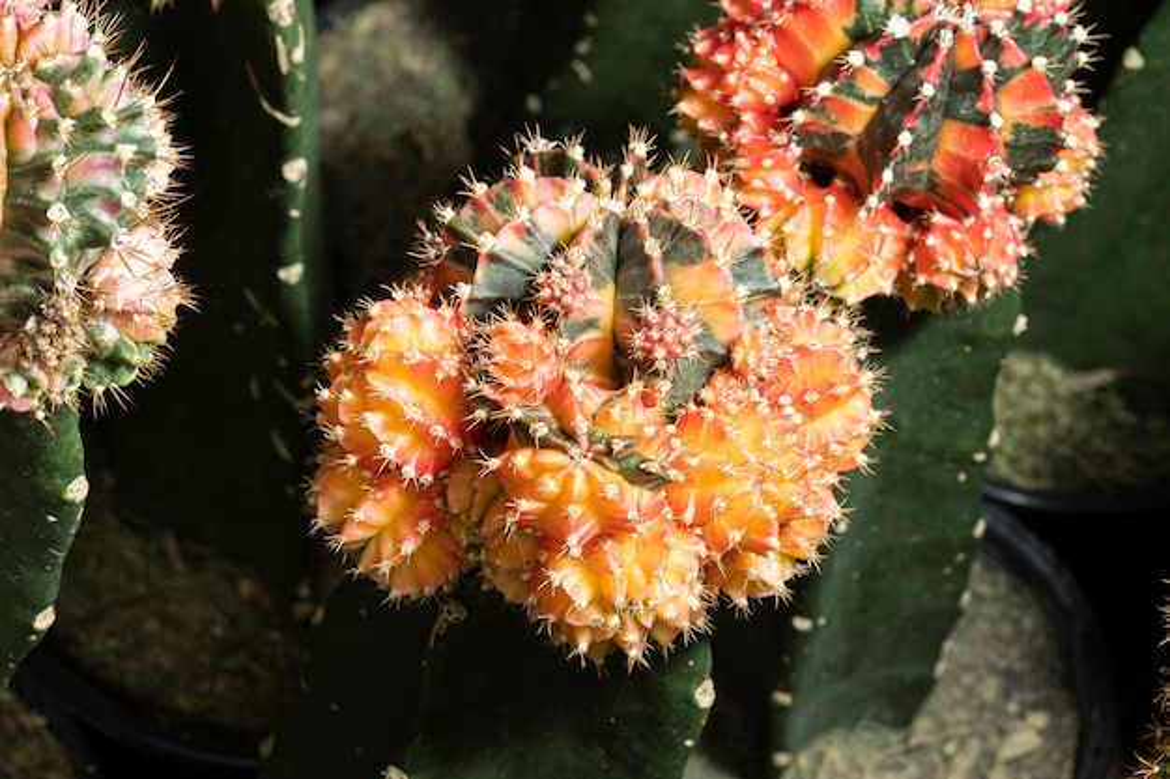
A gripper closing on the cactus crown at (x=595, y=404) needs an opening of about 45 mm.
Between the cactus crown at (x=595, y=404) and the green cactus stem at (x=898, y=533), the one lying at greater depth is the green cactus stem.
